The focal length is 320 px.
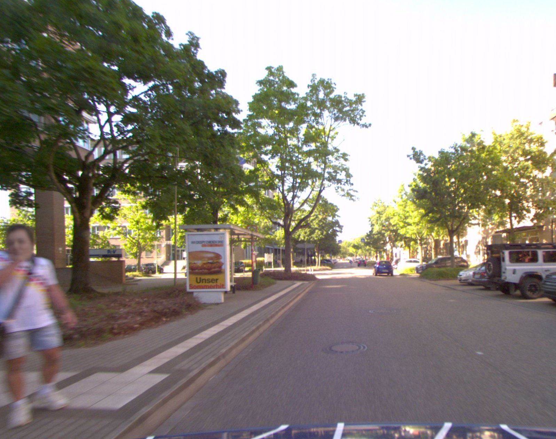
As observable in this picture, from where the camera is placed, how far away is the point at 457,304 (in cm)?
1014

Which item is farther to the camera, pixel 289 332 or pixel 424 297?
pixel 424 297

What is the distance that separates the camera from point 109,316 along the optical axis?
709 centimetres

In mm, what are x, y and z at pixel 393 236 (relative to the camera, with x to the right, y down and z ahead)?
(20654, 2761, 53414)

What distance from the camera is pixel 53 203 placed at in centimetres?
2166

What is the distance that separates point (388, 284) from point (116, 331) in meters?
15.7

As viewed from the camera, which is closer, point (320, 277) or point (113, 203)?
point (113, 203)

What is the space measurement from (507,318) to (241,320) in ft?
23.7

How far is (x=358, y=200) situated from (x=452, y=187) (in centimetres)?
892

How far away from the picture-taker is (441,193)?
1936 centimetres

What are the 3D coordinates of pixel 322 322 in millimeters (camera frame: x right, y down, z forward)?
(1216, 2776, 8256)

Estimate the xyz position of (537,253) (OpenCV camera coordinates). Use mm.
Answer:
(9260, 1117, 9709)

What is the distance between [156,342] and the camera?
6.19 meters

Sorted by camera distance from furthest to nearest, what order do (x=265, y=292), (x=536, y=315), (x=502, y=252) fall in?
1. (x=265, y=292)
2. (x=502, y=252)
3. (x=536, y=315)

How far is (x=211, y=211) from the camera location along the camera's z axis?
20.7 m

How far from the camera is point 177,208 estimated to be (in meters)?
20.2

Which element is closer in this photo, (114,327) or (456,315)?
(114,327)

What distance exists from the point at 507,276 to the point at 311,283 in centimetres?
1160

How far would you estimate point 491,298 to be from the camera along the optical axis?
10892 millimetres

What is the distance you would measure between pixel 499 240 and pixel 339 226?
2603 cm

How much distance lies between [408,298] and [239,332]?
806 centimetres

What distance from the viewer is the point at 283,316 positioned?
945 centimetres

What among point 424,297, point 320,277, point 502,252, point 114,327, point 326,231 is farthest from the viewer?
point 326,231
